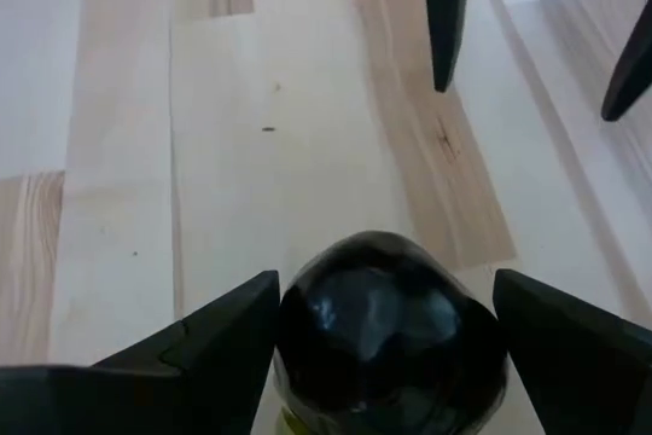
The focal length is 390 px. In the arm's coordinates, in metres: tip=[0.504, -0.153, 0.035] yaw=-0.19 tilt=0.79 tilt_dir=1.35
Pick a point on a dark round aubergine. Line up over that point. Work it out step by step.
Dark round aubergine: pixel (383, 332)
Spot straight below the gripper: (386, 289)
Offset right in the picture ≈ -0.003 m
Offset up in the picture ≈ -0.015 m
Picture right, in the arm's axes = (cos(yaw), sin(yaw)) = (cos(-0.19), sin(-0.19)) = (0.982, -0.189)
Picture up, in the arm's axes = (-sin(yaw), cos(yaw)) = (0.189, 0.982)
Move = offset right * picture right + offset up * picture up = -0.003 * (0.982, -0.189) + (-0.015) * (0.189, 0.982) = (-0.006, -0.014) m
Goal = tip + move = (0.504, -0.153) + (-0.006, -0.014) = (0.498, -0.167) m
Distance to move = sqrt((-0.006)^2 + (-0.014)^2) = 0.015 m
Lined up already (within 0.02 m)? 0.015 < 0.02, so yes
